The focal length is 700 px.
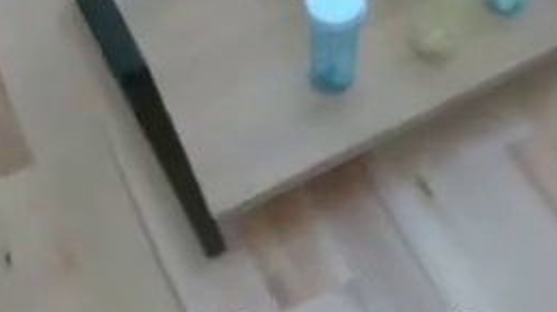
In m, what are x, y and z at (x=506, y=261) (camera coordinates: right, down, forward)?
(0.122, 0.056, 0.371)

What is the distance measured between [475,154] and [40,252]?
0.250 meters

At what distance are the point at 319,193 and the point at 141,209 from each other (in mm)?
100

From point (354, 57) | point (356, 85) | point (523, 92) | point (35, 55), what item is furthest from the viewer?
point (35, 55)

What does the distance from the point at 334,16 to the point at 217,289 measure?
0.509 feet

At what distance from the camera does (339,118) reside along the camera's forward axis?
36.3 cm

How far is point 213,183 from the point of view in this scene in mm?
351

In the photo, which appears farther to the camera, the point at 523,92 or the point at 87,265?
the point at 523,92

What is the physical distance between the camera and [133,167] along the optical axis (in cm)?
40.7

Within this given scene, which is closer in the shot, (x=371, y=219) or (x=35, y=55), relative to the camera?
(x=371, y=219)

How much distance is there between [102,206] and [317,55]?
15.1 centimetres

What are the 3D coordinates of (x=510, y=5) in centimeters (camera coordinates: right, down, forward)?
(12.2, -7.9, 37.8)

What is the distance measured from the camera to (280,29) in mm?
389

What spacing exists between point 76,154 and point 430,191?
204 millimetres

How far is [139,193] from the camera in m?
0.400

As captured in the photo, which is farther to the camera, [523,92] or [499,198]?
[523,92]

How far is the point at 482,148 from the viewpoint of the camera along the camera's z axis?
1.316 ft

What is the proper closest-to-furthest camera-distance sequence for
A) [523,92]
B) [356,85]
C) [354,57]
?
1. [354,57]
2. [356,85]
3. [523,92]

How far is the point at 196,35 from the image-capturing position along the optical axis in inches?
15.35

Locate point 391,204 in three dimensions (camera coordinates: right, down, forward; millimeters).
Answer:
(63, 27, 389)

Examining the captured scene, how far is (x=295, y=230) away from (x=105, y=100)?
5.60 inches

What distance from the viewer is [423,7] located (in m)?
0.344

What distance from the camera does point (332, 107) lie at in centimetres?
36.6
